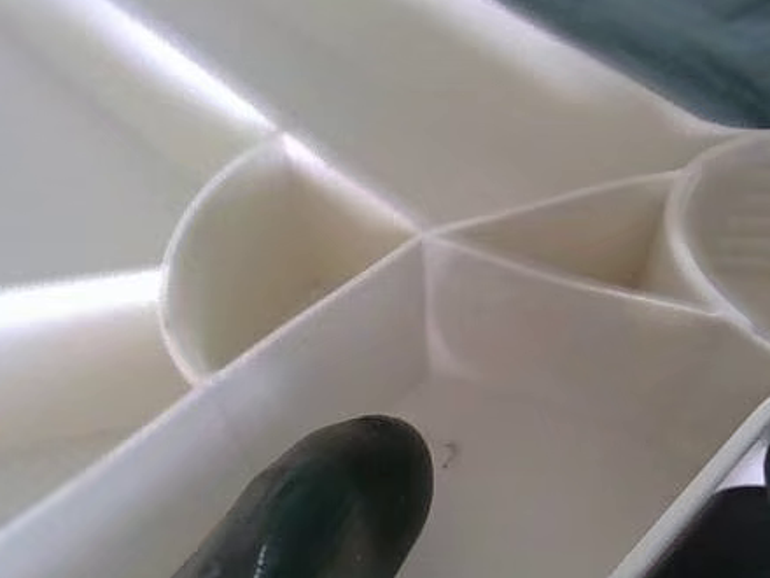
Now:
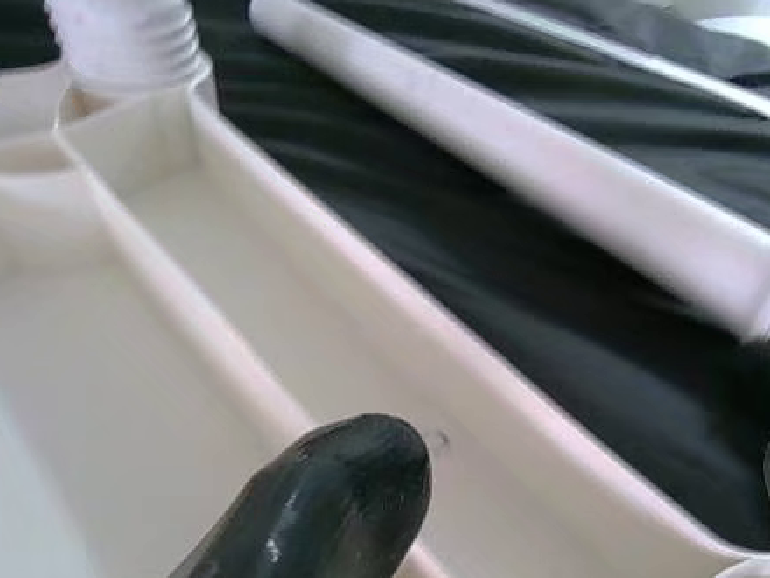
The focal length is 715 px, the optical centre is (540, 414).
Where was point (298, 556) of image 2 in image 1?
on the gripper
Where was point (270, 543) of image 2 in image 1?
on the gripper
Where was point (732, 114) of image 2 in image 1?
out of view
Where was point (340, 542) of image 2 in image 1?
on the gripper
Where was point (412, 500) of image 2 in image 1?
on the gripper
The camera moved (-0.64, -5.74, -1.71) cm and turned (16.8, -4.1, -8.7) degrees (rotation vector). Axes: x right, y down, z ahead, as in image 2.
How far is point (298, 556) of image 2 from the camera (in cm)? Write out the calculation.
Same point in image 1: it moves with the camera, so can't triangulate
Depth by eye ~ 6.4 cm
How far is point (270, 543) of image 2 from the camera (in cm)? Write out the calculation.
Same point in image 1: it moves with the camera, so can't triangulate
Depth by eye ~ 6.4 cm
